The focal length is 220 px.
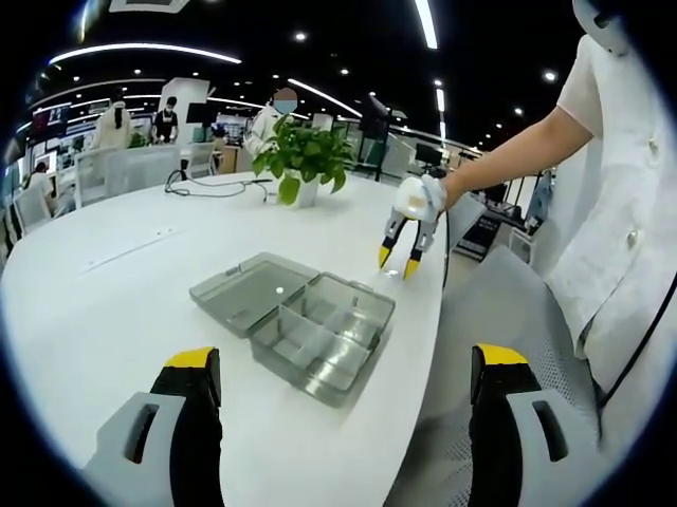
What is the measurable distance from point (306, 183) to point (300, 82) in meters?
4.884

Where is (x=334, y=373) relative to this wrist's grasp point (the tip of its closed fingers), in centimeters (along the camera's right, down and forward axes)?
(-1.3, 7.7, 10.8)

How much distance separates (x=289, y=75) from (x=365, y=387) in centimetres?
547.9

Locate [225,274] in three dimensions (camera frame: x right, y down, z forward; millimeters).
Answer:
(-173, 32, 295)

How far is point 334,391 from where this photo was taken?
6.46 inches

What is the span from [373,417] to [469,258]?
302.9 cm

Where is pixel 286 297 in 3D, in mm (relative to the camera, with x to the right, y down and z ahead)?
(-77, 60, 287)

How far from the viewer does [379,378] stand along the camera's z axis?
0.227m

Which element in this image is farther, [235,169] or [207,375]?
[235,169]

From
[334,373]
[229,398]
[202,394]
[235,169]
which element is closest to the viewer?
[202,394]

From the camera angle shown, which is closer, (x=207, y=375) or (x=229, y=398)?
(x=207, y=375)

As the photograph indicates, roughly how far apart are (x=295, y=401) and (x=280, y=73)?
17.938 ft

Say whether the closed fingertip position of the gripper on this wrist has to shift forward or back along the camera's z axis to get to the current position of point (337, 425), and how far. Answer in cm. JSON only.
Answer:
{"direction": "forward", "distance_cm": 5.1}

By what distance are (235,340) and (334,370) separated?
0.403 feet

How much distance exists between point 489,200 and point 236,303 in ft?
11.463

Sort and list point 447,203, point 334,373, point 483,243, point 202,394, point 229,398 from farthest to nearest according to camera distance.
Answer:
point 483,243 > point 447,203 > point 334,373 > point 229,398 > point 202,394

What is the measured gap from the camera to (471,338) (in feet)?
0.843

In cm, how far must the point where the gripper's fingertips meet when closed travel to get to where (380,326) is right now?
13.8

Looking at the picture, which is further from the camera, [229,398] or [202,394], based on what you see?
[229,398]

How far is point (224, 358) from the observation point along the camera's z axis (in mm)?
203

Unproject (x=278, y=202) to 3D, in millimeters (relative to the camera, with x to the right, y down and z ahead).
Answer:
(-231, -179, 756)

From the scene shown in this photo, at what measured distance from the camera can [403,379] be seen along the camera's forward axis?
0.749 ft

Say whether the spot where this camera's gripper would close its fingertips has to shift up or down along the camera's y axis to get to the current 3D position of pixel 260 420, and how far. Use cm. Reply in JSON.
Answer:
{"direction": "down", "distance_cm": 9.8}

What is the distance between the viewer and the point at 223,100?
3.771 m

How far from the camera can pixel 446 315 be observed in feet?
1.155

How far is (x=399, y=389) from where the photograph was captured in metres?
0.215

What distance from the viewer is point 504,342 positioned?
0.202 meters
